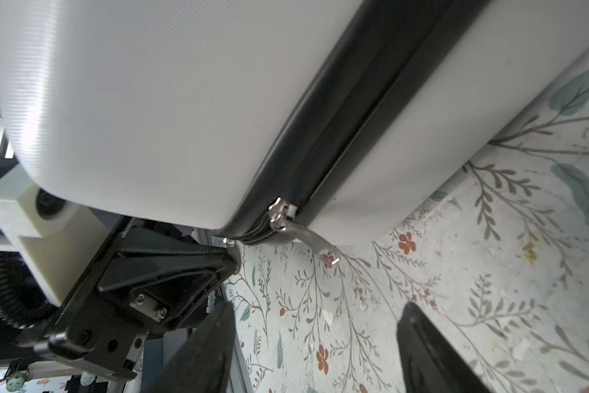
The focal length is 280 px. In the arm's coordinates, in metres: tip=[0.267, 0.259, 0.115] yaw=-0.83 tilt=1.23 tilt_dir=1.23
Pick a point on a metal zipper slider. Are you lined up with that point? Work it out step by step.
Metal zipper slider: pixel (283, 210)
Going straight down, the gripper lands at: (467, 320)
Offset right in the image ≈ -0.014 m
Offset up in the image ≈ 0.040 m
Image right, in the arm's axes = (cos(yaw), sin(yaw)) = (cos(-0.83), sin(-0.83)) = (0.675, -0.738)
Image up, in the arm's axes = (-sin(yaw), cos(yaw)) = (0.738, 0.675)
Move = offset right × image right + offset up × image up = -0.014 × (0.675, -0.738) + 0.040 × (0.738, 0.675) = (0.020, 0.037) m
New position = tip + move = (0.267, 0.259) + (0.020, 0.037) = (0.287, 0.296) m
Length of the move = √(0.020² + 0.037²) = 0.042 m
Lined up (within 0.02 m)? 0.042 ≥ 0.02, so no
